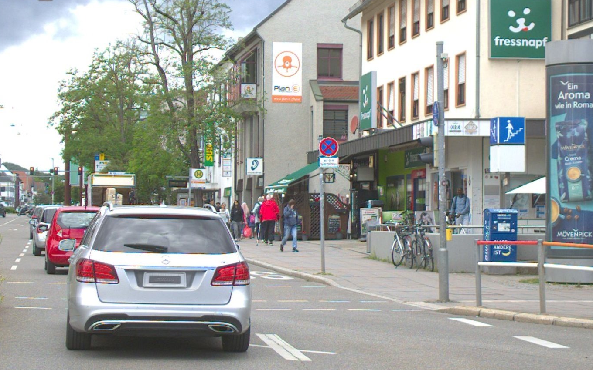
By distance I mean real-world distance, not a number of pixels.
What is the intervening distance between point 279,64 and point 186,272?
203 ft

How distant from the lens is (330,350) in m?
15.1

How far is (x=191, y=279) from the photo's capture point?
13720mm

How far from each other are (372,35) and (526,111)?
3014cm

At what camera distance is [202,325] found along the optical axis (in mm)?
13614

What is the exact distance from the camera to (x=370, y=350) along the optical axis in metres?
15.1

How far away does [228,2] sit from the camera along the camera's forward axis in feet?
247

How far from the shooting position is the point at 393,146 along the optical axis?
59494 millimetres

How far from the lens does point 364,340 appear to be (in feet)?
53.7

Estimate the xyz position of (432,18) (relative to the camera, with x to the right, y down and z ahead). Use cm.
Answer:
(489, -598, 5415)

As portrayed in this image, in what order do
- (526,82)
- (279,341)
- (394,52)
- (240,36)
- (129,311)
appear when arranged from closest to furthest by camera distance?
(129,311) < (279,341) < (526,82) < (394,52) < (240,36)

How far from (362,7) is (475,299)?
52.8 meters

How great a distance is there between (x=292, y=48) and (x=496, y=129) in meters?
32.8

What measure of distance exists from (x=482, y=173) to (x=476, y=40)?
471cm

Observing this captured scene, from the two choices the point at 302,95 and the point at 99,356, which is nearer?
the point at 99,356

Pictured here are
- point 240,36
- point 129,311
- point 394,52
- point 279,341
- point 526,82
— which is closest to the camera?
point 129,311

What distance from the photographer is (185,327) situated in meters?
13.6

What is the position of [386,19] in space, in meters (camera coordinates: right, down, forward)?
(3.71, -6.82, 62.27)

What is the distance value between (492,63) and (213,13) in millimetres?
29448

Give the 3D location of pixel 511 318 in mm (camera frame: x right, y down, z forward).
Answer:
(2883, 1789, 20106)

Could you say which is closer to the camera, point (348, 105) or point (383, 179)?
point (383, 179)

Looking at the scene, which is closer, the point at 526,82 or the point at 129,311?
the point at 129,311

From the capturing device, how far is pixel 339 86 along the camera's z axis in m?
74.9
